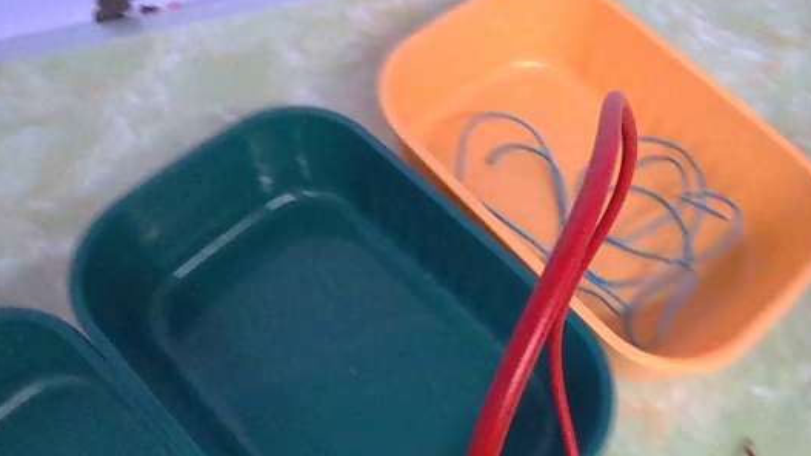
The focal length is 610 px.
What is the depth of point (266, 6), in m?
0.436
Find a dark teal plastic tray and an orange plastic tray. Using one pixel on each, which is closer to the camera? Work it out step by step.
Dark teal plastic tray: at (139, 233), depth ≈ 29.9 cm
Orange plastic tray: at (784, 201), depth ≈ 34.3 cm
Compare the depths: 29.9 < 34.3
Closer to the camera: dark teal plastic tray
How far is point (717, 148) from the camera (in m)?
0.363
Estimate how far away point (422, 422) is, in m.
0.321
